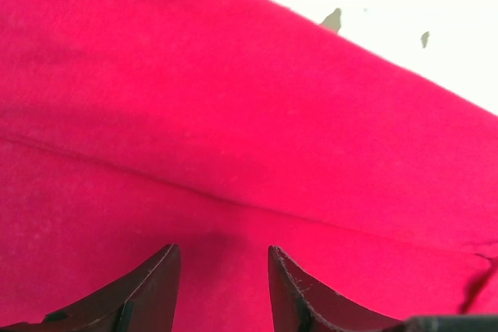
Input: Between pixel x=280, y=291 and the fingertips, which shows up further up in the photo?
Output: the fingertips
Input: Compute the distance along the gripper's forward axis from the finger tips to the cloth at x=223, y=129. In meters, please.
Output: 0.056
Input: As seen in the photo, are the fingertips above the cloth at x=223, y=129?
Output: no
